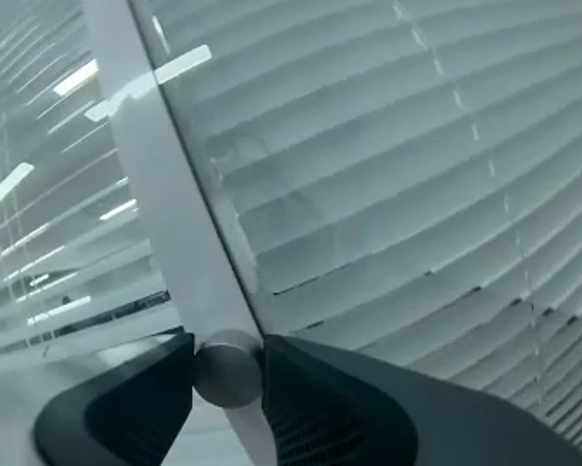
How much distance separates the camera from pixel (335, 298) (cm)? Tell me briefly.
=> Looking through the camera, pixel (335, 298) is about 12.6 centimeters away.
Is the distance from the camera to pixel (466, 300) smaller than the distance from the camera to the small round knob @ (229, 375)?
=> no
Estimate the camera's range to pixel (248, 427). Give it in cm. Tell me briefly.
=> The distance between the lens and pixel (248, 427) is 12.2 centimeters.
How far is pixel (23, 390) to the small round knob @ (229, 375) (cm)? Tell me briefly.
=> The actual distance between pixel (23, 390) and the small round knob @ (229, 375) is close to 21.3 centimeters.
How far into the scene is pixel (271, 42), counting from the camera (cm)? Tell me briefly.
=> The distance from the camera to pixel (271, 42) is 12.0 centimeters.
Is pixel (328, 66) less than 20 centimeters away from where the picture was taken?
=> yes
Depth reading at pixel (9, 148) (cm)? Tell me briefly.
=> The camera is separated from pixel (9, 148) by 12.9 centimeters.
